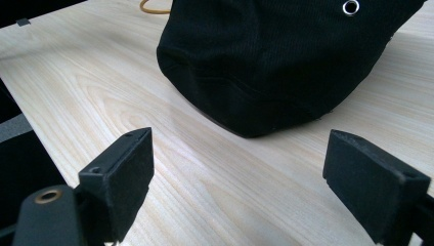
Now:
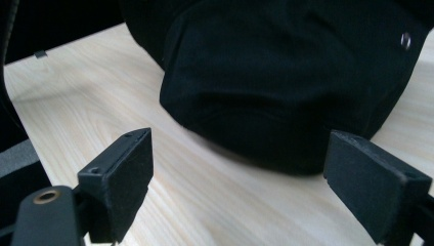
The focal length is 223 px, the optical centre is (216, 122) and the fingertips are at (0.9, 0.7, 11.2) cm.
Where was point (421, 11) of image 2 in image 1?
out of view
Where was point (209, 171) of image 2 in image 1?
[203, 131]
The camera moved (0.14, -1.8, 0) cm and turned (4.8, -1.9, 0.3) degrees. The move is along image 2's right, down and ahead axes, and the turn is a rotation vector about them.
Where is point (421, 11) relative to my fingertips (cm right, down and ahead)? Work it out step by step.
In image 1: out of view, so can't triangulate
Depth by eye ~ 15.5 cm
Right of the camera = (x - centre x) * depth / focal length = (421 - 216) * 15.5 / 223 = 14.2 cm
Down from the camera = (y - centre y) * depth / focal length = (11 - 122) * 15.5 / 223 = -7.7 cm
From the fingertips = (right, down, depth) - fingertips = (14.2, -7.7, 15.5) - (0.9, 0.7, 11.2) = (13.3, -8.4, 4.3) cm
Between the fingers? no
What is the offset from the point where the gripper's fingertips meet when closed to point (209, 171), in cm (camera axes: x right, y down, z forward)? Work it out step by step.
In image 1: (203, 131)
Lens distortion: small
Corrected for the turn = (203, 131) rotated by (-4.8, 1.9, -0.3) degrees = (210, 150)
Parallax in y = 150 - 171 = -21 px
Pixels from centre = 150 - 122 = 28 px
Depth = (focal length * move down - pixels from centre * move ahead) / parallax = (223 * (-1.8) - 28 * 0) / (-21) = (-401.4 - 0) / (-21) = -401.4 / (-21) = 19.1 cm
Right of the camera = (x - centre x) * depth / focal length = (209 - 216) * 19.1 / 223 = -0.6 cm
Down from the camera = (y - centre y) * depth / focal length = (171 - 122) * 19.1 / 223 = 4.2 cm
From the fingertips = (right, down, depth) - fingertips = (-0.6, 4.2, 19.1) - (0.9, 0.7, 11.2) = (-1.5, 3.5, 7.9) cm
Between the fingers? no
